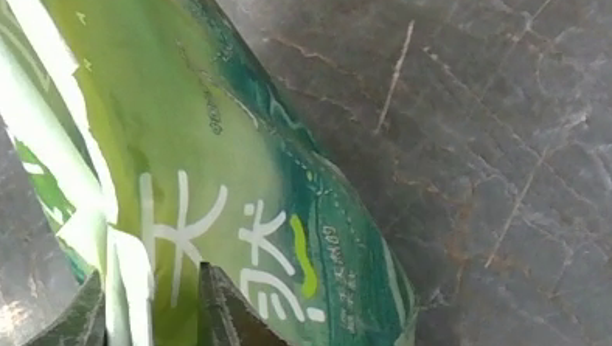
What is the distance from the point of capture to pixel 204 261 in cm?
14.3

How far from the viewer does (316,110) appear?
38.1cm

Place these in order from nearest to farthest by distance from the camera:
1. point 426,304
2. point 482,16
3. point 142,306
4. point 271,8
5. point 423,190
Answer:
point 142,306, point 426,304, point 423,190, point 482,16, point 271,8

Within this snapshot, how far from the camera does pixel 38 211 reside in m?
0.422

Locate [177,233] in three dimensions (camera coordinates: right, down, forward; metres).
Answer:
(-0.027, 0.013, 0.138)

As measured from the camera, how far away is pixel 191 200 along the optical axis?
0.146m

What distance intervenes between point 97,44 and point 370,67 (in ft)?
0.847

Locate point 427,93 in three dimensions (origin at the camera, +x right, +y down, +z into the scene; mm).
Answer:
(59, -40, 362)

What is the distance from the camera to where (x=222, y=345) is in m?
0.098

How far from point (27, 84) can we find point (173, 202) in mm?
40

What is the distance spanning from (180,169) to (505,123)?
22.9 centimetres

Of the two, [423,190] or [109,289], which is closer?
[109,289]

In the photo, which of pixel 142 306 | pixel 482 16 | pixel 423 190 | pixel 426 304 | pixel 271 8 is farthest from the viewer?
pixel 271 8

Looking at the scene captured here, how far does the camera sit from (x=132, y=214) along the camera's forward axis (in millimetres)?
123

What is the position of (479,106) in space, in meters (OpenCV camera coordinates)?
(0.081, -0.032, 0.349)

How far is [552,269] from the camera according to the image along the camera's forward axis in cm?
30.3

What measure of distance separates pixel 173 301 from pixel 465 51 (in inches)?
10.71

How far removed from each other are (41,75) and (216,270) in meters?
0.055

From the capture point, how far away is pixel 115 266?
0.382 ft

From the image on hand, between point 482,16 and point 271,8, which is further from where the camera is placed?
point 271,8

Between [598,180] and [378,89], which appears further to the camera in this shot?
[378,89]

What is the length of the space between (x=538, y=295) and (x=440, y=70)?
4.95 inches

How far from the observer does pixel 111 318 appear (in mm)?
110
